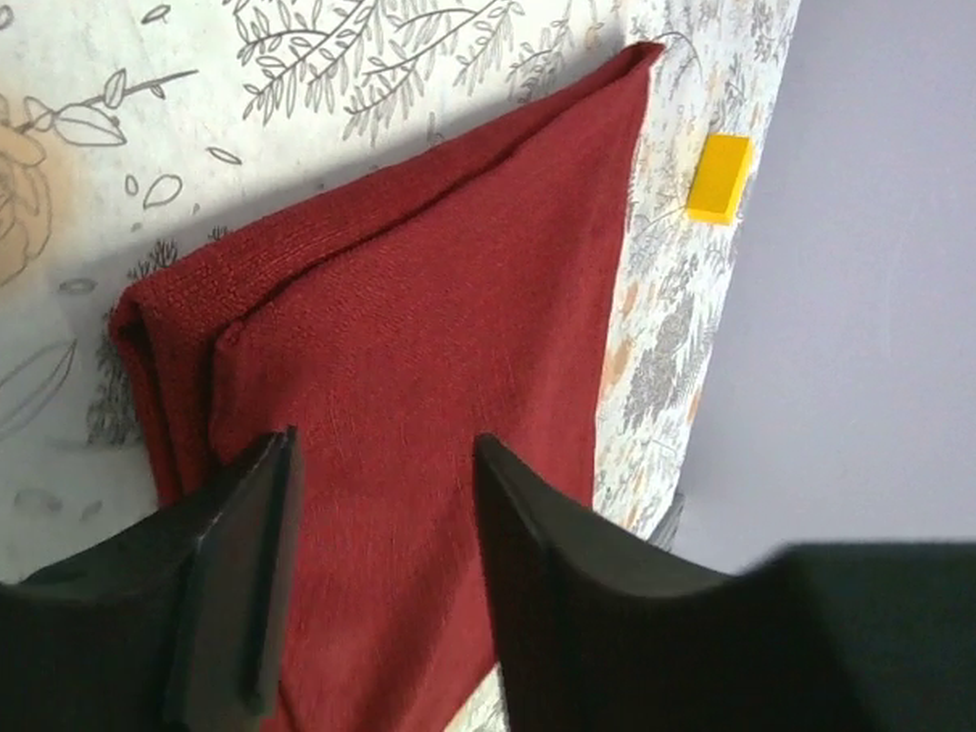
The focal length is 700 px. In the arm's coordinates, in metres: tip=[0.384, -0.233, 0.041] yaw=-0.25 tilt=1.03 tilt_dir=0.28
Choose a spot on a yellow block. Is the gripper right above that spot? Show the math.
Yellow block: pixel (719, 178)
Going straight down, the gripper lands at: (302, 410)
Error right in the image: about 0.374 m
Error up in the image: about 0.000 m
Image right, in the arm's axes = (cos(yaw), sin(yaw)) = (cos(-0.25), sin(-0.25)) = (0.969, -0.247)
Image up, in the arm's axes = (-sin(yaw), cos(yaw)) = (0.247, 0.969)
Move = error right * image right + error up * image up = 0.374 * (0.969, -0.247) + 0.000 * (0.247, 0.969) = (0.362, -0.092) m
Target = tip + move = (0.384, -0.233) + (0.362, -0.092) = (0.746, -0.325) m
Length of the move = sqrt(0.362^2 + (-0.092)^2) = 0.374 m
Lined up (within 0.02 m)? 0.374 >= 0.02, so no
